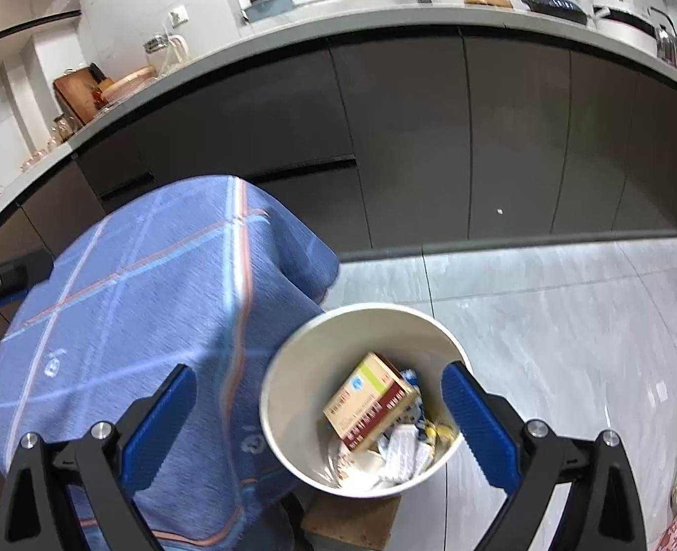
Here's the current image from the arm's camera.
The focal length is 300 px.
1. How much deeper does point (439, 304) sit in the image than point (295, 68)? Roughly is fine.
approximately 25 cm
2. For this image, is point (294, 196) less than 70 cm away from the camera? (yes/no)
no
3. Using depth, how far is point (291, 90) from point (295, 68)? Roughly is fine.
approximately 6 cm
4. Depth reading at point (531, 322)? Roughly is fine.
approximately 75 cm
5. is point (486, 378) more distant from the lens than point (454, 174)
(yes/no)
no
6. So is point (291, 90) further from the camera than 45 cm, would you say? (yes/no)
yes
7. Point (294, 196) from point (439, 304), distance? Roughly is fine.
approximately 55 cm
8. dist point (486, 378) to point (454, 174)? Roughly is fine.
approximately 56 cm
